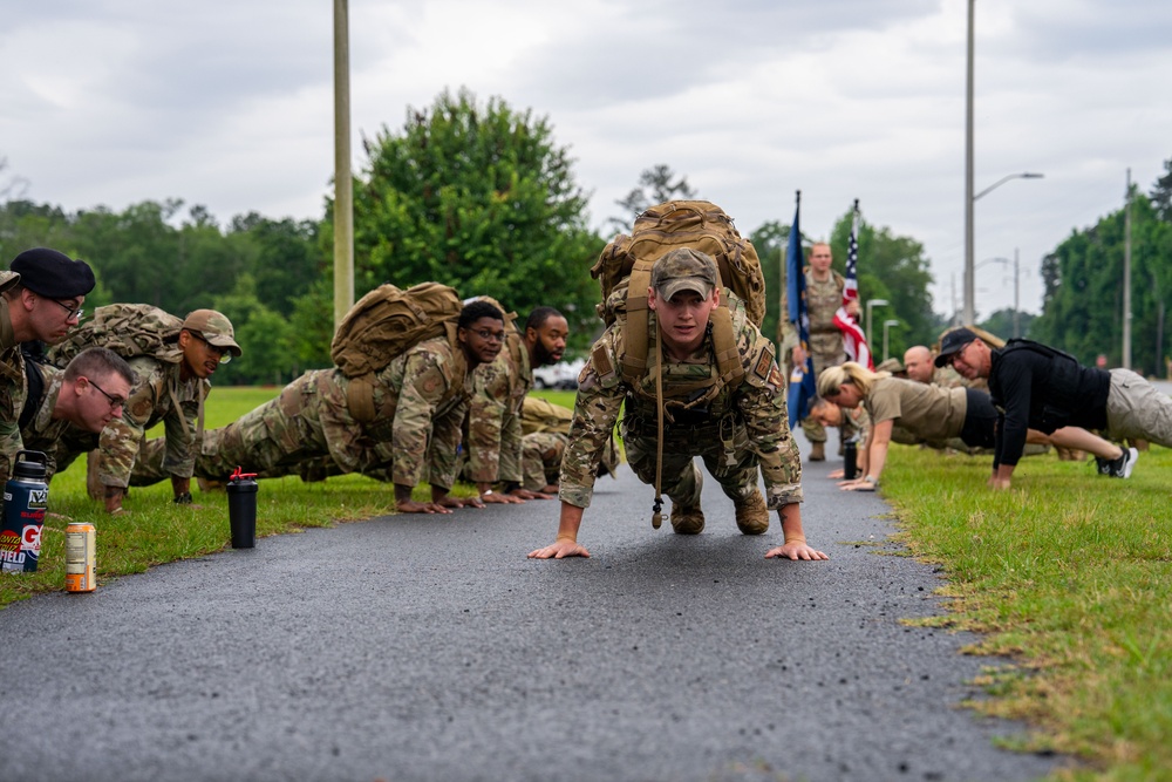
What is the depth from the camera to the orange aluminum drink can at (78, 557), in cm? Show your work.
Edge pixels: (80, 522), (80, 591)
Real span across the line of sight ≈ 32.6 cm
Span in the image = 591 - 522 = 69 px
Focal length ≈ 1300 px
Distance from the camera = focal length × real span / span in the image = 1300 × 32.6 / 69 = 614.2 cm
